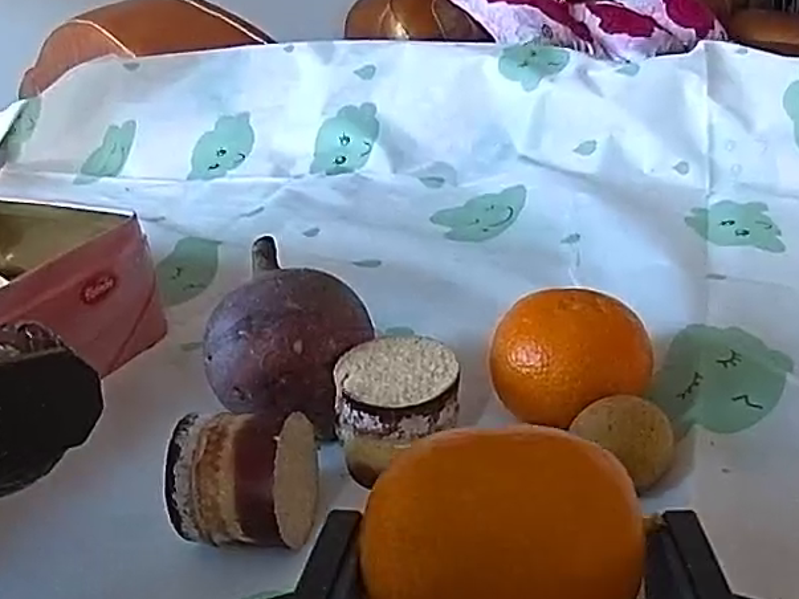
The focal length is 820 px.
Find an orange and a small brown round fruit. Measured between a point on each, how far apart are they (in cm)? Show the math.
Orange: pixel (498, 549), depth ≈ 9.9 cm
Small brown round fruit: pixel (624, 424), depth ≈ 20.5 cm
Difference in the image plane ≈ 3.1 cm
Depth difference = 20.5 − 9.9 = 10.6 cm
Distance = √(difference in the image plane² + depth difference²) = √(3.1² + 10.6²) = 11.0 cm
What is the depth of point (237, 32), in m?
1.410
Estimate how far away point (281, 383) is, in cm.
21.7
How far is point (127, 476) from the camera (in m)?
0.221
